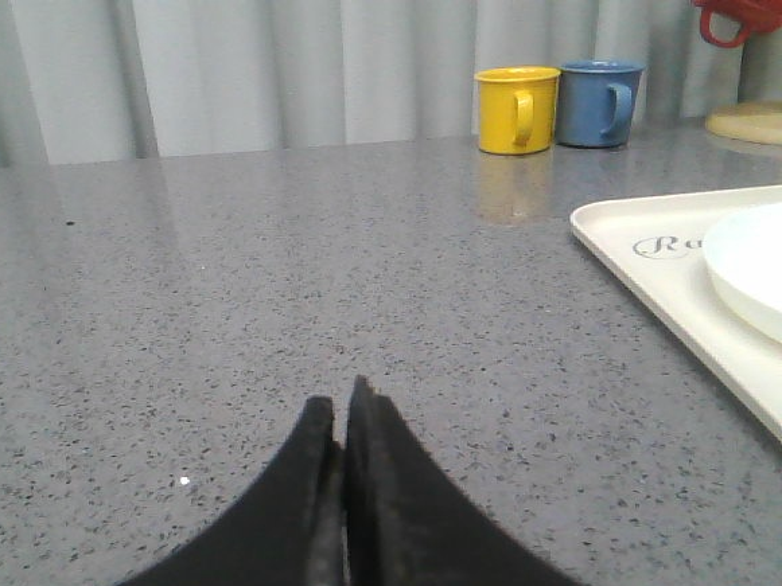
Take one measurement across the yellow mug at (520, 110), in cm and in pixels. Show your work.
True size ≈ 6.5 cm
Edge pixels: (479, 110), (553, 110)
Apparent size = 553 - 479 = 74 px
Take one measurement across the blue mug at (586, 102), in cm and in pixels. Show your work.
True size ≈ 6.7 cm
Edge pixels: (557, 100), (634, 107)
Apparent size = √((634 - 557)² + (107 - 100)²) = 77 px
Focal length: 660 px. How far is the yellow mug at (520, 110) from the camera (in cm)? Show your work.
Distance from the camera = focal length · true size / apparent size = 660 · 6.5 / 74 = 58.0 cm
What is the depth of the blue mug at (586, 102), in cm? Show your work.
Distance from the camera = focal length · true size / apparent size = 660 · 6.7 / 77 = 57.4 cm
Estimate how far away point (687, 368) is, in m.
0.272
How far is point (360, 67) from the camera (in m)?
0.677
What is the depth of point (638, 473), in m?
0.219
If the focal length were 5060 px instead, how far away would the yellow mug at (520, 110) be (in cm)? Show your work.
Distance from the camera = focal length · true size / apparent size = 5060 · 6.5 / 74 = 444.5 cm
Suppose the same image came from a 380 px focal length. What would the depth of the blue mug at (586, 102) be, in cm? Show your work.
Distance from the camera = focal length · true size / apparent size = 380 · 6.7 / 77 = 33.1 cm
